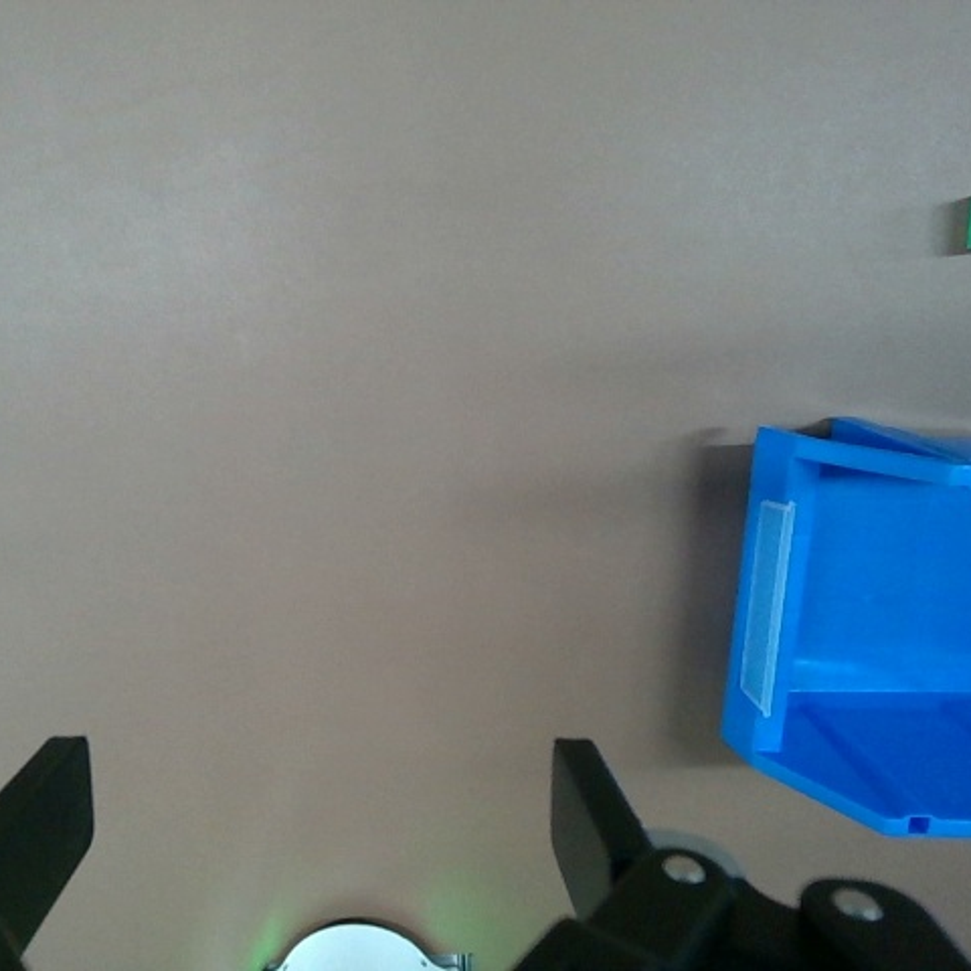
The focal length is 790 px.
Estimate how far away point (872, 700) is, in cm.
61.0
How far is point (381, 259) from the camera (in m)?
0.55
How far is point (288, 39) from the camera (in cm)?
51.7
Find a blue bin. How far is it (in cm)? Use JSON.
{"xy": [872, 652], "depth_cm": 60.6}
